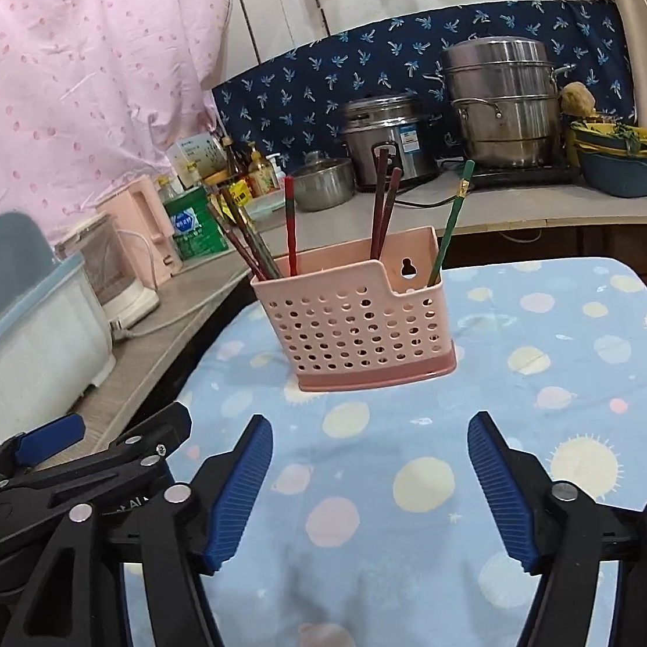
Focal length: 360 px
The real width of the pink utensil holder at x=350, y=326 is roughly 7.0 in.
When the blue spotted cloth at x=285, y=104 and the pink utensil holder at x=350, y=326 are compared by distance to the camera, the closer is the pink utensil holder.
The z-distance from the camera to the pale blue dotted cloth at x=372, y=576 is 8.8 in.
